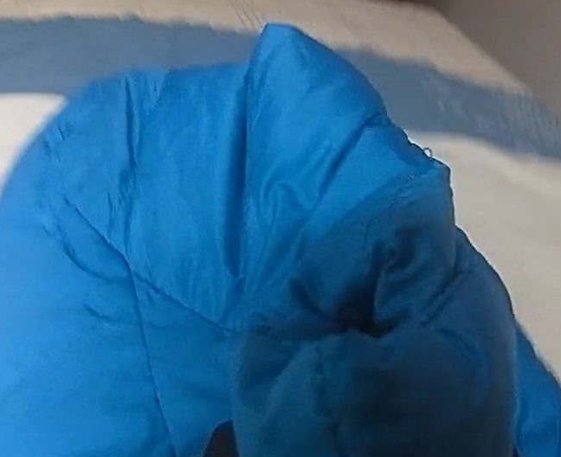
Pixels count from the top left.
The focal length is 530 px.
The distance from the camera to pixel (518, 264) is 42 centimetres.
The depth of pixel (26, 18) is 73 centimetres.
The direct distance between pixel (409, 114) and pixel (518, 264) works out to 29 centimetres.
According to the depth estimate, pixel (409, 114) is 65 centimetres from the camera.
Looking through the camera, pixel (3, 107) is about 49 centimetres away.
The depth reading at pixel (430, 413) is 7 centimetres.
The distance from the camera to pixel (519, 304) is 38 centimetres.
